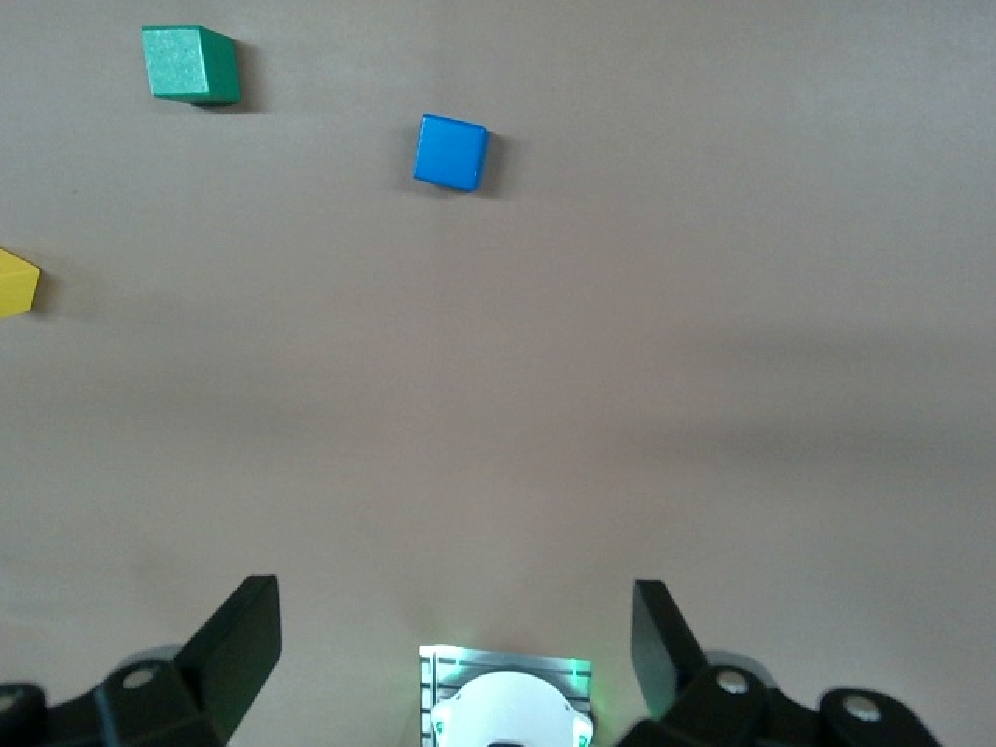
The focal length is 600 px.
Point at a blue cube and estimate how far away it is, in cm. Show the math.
Location: (452, 151)
Edge pixels: (417, 146), (484, 159)
Size in the image = sqrt((484 - 417)^2 + (159 - 146)^2) = 68 px
True size ≈ 5.4 cm
Distance from the camera = focal length * true size / size in the image = 600 * 5.4 / 68 = 47.6 cm
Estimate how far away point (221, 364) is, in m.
0.601
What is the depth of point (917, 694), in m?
0.654
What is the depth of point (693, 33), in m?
0.473
